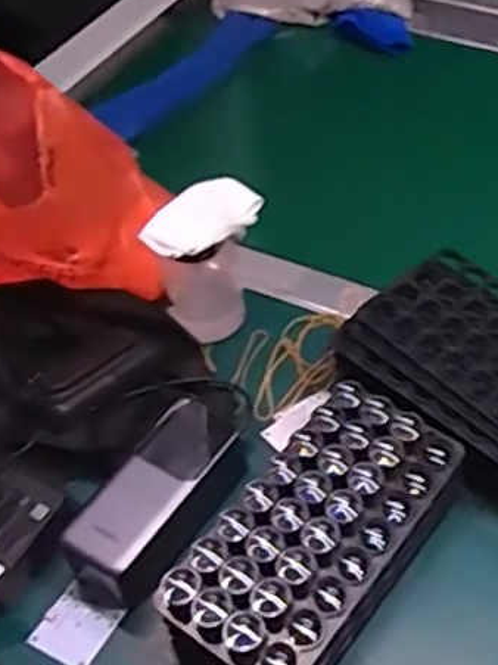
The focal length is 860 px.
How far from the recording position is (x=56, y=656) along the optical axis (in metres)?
0.55

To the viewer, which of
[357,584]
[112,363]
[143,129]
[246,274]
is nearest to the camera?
[357,584]

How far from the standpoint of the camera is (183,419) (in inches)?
22.95

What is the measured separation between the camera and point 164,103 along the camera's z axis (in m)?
0.94

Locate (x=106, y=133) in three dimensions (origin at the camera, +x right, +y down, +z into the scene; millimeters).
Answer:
(-105, -151, 672)

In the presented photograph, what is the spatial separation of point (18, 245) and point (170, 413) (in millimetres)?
160

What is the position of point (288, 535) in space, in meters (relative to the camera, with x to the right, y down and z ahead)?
(0.024, 0.120, 0.509)

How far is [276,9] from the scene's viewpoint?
3.226 feet

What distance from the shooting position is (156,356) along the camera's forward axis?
0.65 metres

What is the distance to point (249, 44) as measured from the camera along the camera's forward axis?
0.96 m

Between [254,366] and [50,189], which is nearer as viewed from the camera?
[50,189]

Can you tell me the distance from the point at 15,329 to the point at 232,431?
200 mm

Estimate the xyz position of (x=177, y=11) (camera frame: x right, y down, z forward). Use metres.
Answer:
(-0.084, -0.393, 1.073)

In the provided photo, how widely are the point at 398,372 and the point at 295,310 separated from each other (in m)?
0.15

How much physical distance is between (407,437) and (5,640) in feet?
0.92

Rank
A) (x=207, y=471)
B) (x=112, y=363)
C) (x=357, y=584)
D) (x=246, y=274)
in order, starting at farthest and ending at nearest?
(x=246, y=274) > (x=112, y=363) > (x=207, y=471) > (x=357, y=584)

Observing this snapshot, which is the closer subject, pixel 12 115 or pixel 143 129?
pixel 12 115

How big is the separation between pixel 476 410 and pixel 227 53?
1.891 feet

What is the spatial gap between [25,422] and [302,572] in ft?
0.78

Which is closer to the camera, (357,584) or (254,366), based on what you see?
(357,584)

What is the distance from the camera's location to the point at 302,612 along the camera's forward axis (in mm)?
491

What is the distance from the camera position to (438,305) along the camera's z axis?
0.61m

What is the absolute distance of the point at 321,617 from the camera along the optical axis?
1.595ft
